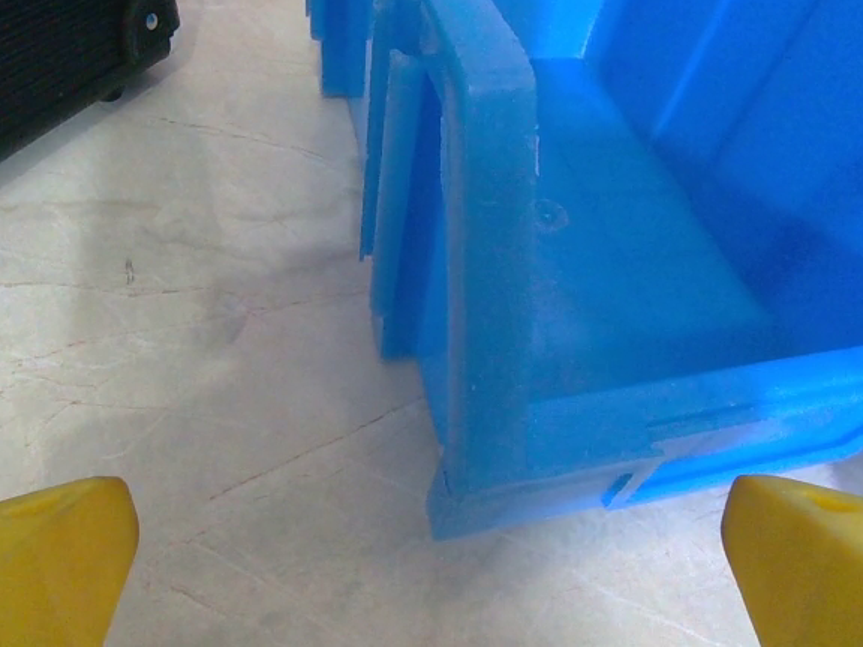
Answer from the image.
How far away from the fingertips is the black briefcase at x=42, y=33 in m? 0.196 m.
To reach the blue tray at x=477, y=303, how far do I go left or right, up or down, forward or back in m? Right 0.006 m, up 0.036 m, forward 0.002 m.
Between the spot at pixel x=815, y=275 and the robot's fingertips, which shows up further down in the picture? The robot's fingertips.
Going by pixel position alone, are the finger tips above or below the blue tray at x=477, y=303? Below.
